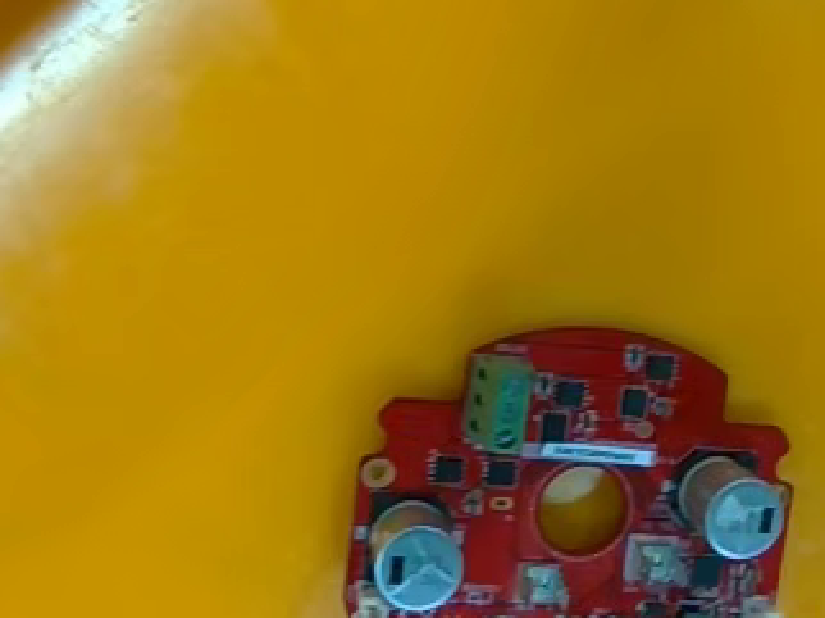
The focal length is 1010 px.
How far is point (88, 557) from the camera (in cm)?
19.9
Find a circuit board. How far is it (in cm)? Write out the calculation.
Position in the image: (564, 544)
Opposite edges: (354, 525), (780, 562)
Size in pixels = sqrt((780 - 354)**2 + (562 - 525)**2) = 428 px
True size ~ 9.1 cm
Depth = focal length * true size / size in pixels = 1010 * 9.1 / 428 = 21.5 cm
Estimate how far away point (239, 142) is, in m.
0.182
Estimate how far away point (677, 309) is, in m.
0.204
